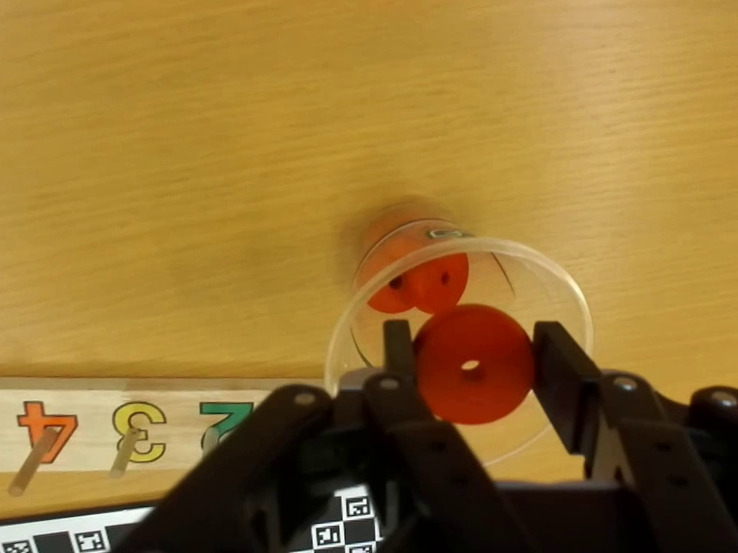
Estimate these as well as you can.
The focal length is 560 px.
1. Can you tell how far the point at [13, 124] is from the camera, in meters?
roughly 0.240 meters
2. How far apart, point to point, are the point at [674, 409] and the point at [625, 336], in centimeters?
roughly 22.1 centimeters
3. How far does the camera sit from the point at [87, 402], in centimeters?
roughly 29.4 centimeters
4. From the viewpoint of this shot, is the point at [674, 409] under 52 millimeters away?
no
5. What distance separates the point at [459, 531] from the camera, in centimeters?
roughly 7.5 centimeters
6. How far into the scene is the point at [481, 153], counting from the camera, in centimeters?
roughly 27.1 centimeters
